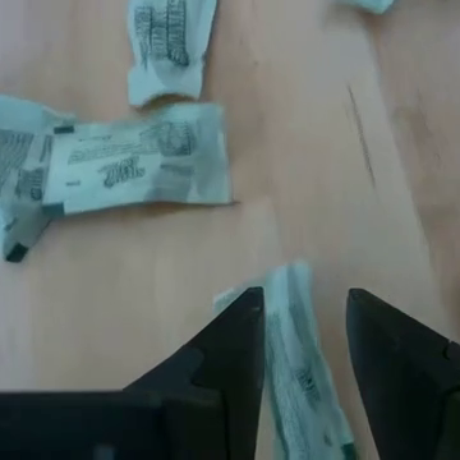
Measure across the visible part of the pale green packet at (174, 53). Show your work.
Physical size ≈ 2.6 cm
Edge pixels: (133, 53), (206, 53)
Apparent size = 206 − 133 = 73 px
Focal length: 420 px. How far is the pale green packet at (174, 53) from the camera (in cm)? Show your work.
Depth = focal length × physical size ÷ apparent size = 420 × 2.6 ÷ 73 = 15.0 cm
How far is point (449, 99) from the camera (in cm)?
14.5
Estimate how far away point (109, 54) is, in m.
0.151
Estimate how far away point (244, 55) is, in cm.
15.0
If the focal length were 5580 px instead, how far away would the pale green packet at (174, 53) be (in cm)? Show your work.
Depth = focal length × physical size ÷ apparent size = 5580 × 2.6 ÷ 73 = 198.7 cm
